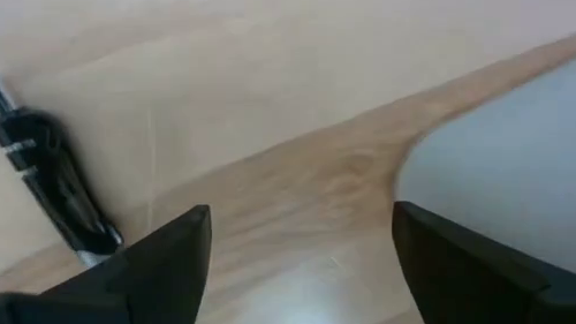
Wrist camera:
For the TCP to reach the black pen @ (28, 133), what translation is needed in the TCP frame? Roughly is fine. left 0.08 m, up 0.03 m and forward 0.00 m
